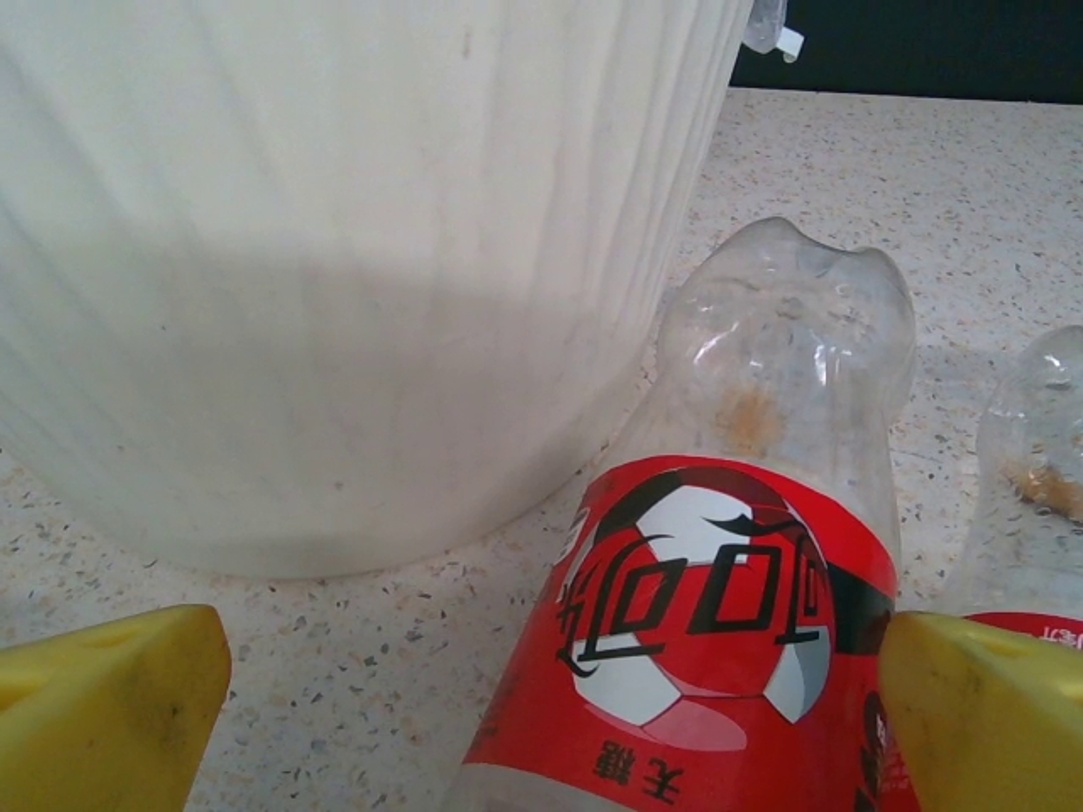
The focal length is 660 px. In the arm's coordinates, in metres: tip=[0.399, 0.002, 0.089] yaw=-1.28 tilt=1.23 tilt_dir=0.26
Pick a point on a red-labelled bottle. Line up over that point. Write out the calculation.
Red-labelled bottle: pixel (694, 663)
Where the gripper would land: (544, 691)
Gap right in the picture: about 0.023 m
Gap up in the picture: about 0.003 m
Picture right, in the arm's axes = (cos(yaw), sin(yaw)) = (cos(-1.28), sin(-1.28)) = (0.287, -0.958)
Picture up, in the arm's axes = (-sin(yaw), cos(yaw)) = (0.958, 0.287)
Move = gap right * picture right + gap up * picture up = 0.023 * (0.287, -0.958) + 0.003 * (0.958, 0.287) = (0.009, -0.021) m
New position = tip + move = (0.399, 0.002) + (0.009, -0.021) = (0.408, -0.019) m
Length of the move = sqrt(0.009^2 + (-0.021)^2) = 0.023 m
Lined up before the move (within 0.02 m)? 0.023 >= 0.02, so no
